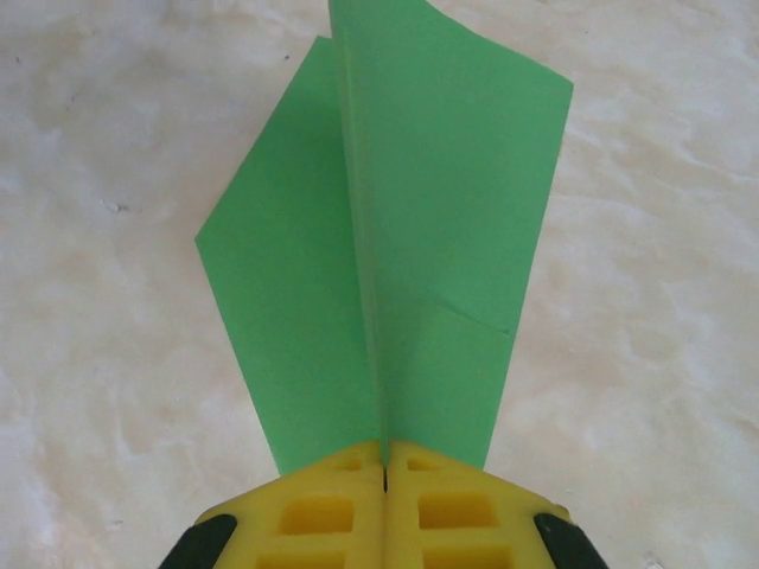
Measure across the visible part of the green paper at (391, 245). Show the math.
Actual size ≈ 9.7 cm
Edges: (218, 204), (526, 277)
Apparent size = √((526 − 218)² + (277 − 204)²) = 317 px
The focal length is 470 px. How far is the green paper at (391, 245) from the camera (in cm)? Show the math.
Depth = focal length × actual size / apparent size = 470 × 9.7 / 317 = 14.4 cm
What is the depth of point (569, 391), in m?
0.119
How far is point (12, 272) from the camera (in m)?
0.141
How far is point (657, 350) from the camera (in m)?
0.122
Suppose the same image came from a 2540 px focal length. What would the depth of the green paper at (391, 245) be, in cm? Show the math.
Depth = focal length × actual size / apparent size = 2540 × 9.7 / 317 = 77.7 cm
